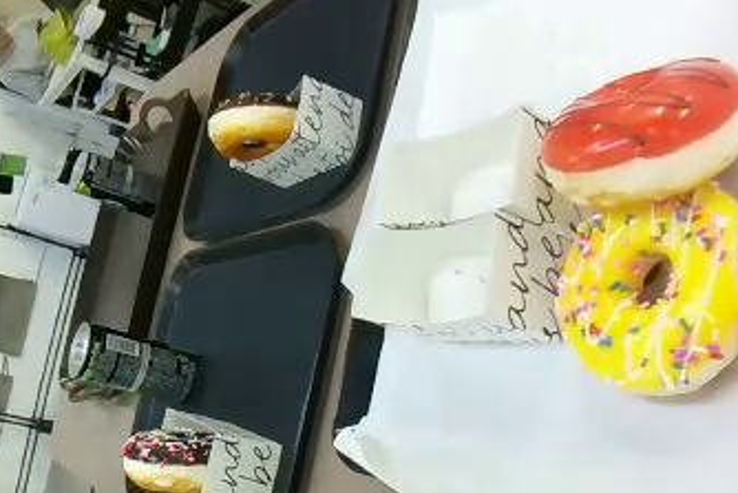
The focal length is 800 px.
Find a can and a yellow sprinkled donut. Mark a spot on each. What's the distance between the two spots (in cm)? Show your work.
Can: at (107, 359), depth ≈ 69.4 cm
Yellow sprinkled donut: at (650, 292), depth ≈ 29.0 cm
Offset in the image plane ≈ 29.1 cm
Depth offset = 69.4 - 29.0 = 40.4 cm
Distance = √(offset in the image plane² + depth offset²) = √(29.1² + 40.4²) = 49.8 cm
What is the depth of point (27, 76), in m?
3.461
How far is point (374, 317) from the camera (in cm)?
44.8
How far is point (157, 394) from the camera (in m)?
0.759
